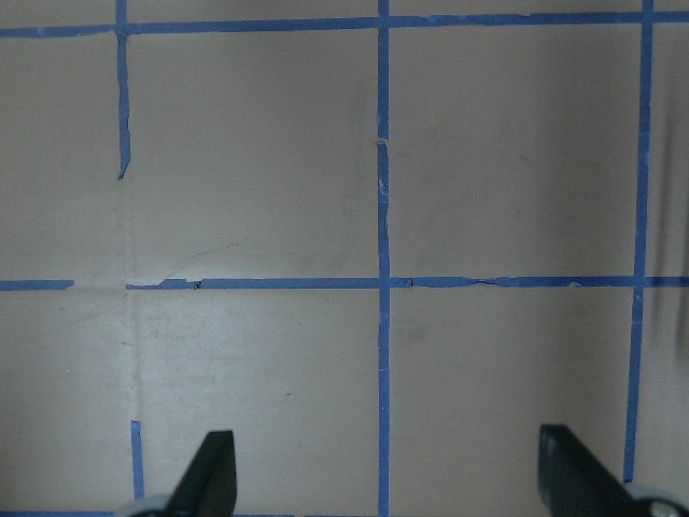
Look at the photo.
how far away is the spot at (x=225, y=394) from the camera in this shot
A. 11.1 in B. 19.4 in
B
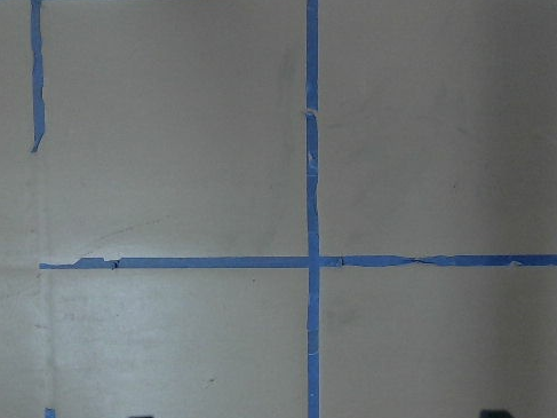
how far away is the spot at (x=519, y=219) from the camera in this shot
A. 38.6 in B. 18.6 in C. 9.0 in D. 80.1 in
B
